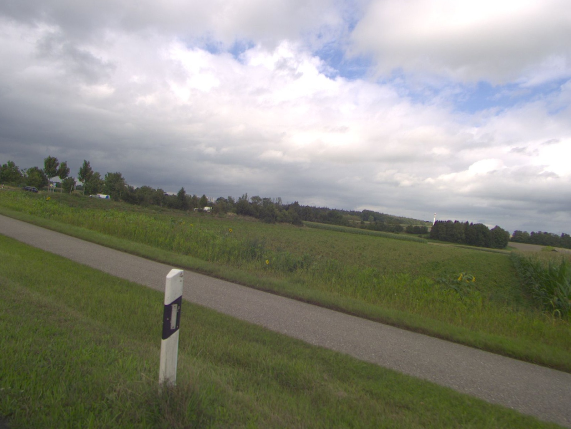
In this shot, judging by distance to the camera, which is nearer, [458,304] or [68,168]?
[458,304]

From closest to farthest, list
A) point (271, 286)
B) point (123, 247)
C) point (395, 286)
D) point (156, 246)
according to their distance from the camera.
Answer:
1. point (271, 286)
2. point (395, 286)
3. point (123, 247)
4. point (156, 246)

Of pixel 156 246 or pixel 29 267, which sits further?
pixel 156 246

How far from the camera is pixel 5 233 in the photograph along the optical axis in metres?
11.5

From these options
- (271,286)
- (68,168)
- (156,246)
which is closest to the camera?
(271,286)

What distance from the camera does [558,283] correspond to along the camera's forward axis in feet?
37.5

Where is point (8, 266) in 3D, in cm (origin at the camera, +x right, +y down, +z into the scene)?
(-541, 99, 670)

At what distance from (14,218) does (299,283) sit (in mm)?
16938

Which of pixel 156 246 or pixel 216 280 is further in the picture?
pixel 156 246

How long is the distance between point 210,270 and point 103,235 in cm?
638

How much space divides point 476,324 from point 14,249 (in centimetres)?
1095

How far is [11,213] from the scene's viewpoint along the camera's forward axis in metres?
19.4

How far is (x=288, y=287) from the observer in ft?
28.3

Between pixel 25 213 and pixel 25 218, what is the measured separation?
10.2 feet

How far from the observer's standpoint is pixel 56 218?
58.5ft

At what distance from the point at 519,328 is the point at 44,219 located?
781 inches

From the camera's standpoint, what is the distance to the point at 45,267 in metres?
7.03

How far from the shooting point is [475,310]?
7.78m

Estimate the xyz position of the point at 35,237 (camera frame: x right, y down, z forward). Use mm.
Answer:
(-8627, 773, 11881)

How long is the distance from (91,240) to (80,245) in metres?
1.62

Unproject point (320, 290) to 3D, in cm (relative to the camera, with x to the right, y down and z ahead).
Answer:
(89, 185, 891)

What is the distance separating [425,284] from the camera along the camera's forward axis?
31.9ft

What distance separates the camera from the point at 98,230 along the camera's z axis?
14911 millimetres
